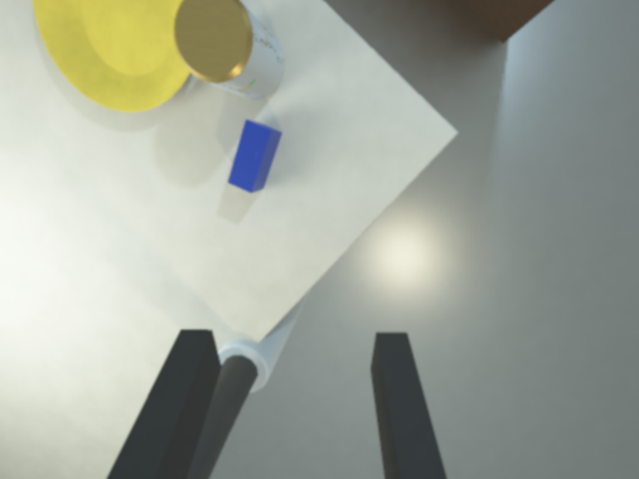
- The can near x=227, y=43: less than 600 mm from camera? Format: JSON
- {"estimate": true}
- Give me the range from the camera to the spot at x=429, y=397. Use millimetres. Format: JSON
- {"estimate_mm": 1194}
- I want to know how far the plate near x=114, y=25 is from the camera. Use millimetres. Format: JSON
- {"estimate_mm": 412}
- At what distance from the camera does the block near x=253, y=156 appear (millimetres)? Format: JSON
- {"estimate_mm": 382}
